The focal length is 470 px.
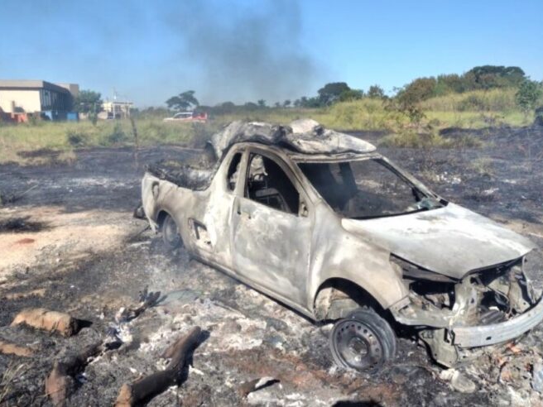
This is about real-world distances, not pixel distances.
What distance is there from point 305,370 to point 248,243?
4.16 ft

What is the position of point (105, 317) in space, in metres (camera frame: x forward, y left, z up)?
(4.51, 1.61, -1.11)

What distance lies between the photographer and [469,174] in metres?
12.5

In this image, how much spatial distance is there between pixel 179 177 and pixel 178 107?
97.5 feet

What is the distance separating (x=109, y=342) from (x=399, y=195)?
3.50m

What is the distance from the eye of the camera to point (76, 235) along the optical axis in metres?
7.18

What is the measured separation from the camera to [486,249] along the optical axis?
11.7 ft

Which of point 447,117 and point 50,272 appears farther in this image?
point 447,117

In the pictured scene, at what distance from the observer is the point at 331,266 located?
3.66m

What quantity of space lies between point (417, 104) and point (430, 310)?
49.3 feet

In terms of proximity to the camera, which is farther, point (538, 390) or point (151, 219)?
point (151, 219)

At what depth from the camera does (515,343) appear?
3.78 metres

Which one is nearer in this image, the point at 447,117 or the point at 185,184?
the point at 185,184

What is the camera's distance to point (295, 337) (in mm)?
4198

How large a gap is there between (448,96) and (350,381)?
29.5 metres

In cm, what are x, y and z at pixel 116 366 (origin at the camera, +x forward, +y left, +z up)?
(364, 122, -128)

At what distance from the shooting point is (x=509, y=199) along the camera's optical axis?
9.71m

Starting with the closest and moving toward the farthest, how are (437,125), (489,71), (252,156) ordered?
(252,156) → (437,125) → (489,71)

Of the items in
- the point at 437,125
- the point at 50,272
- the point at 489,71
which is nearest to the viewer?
the point at 50,272

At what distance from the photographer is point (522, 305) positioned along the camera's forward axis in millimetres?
3811

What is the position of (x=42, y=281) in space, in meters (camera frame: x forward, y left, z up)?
(5.40, 2.67, -0.91)

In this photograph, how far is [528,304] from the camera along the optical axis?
3.80 m

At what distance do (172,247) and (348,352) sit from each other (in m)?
3.15
